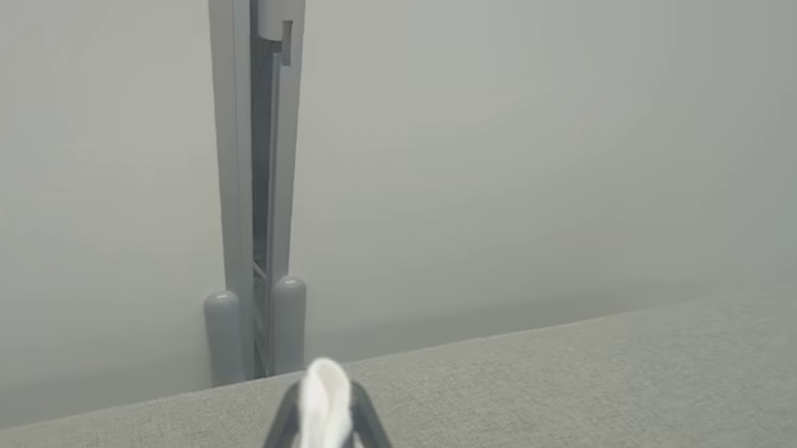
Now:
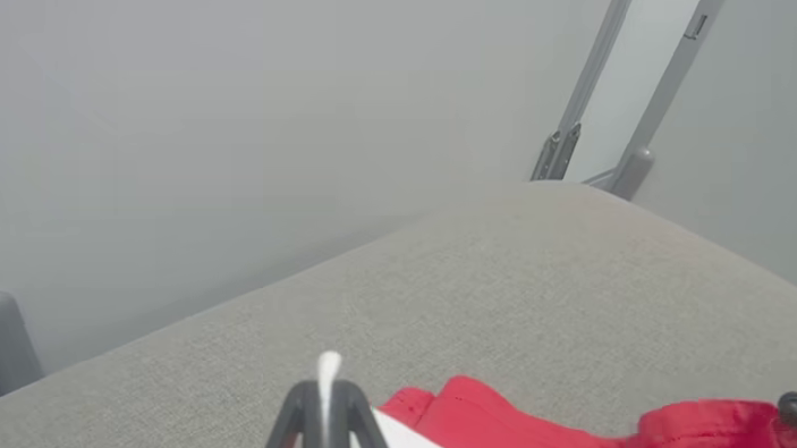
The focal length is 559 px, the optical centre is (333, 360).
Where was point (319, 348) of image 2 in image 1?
[603, 400]
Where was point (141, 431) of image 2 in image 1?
[442, 429]
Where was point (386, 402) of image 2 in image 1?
out of view
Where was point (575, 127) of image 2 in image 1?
out of view
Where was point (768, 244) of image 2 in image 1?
out of view
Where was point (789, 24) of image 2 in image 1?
out of view
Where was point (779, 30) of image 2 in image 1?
out of view
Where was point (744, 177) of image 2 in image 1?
out of view
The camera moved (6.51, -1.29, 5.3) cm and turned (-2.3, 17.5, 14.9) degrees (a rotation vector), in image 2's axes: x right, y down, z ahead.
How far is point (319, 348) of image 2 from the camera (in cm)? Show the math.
Match in image 1: (603, 400)
Lens distortion: small
Without the rotation = (603, 400) rotated by (2.3, -17.5, -14.9) degrees = (414, 332)
Parallax in x = 414 - 319 = 95 px
Pixels from centre = 414 - 333 = 81 px
Depth = (focal length * move right - pixels from centre * move ahead) / parallax = (559 * 6.51 - 81 * 5.3) / 95 = (3639.09 - 429.3) / 95 = 3209.79 / 95 = 33.8 cm
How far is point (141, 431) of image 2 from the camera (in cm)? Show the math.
Match in image 1: (442, 429)
Lens distortion: small
Without the rotation = (442, 429) rotated by (2.3, -17.5, -14.9) degrees = (282, 398)
Parallax in x = 282 - 141 = 141 px
Pixels from centre = 282 - 333 = -51 px
Depth = (focal length * move right - pixels from centre * move ahead) / parallax = (559 * 6.51 - (-51) * 5.3) / 141 = (3639.09 - (-270.3)) / 141 = 3909.39 / 141 = 27.7 cm
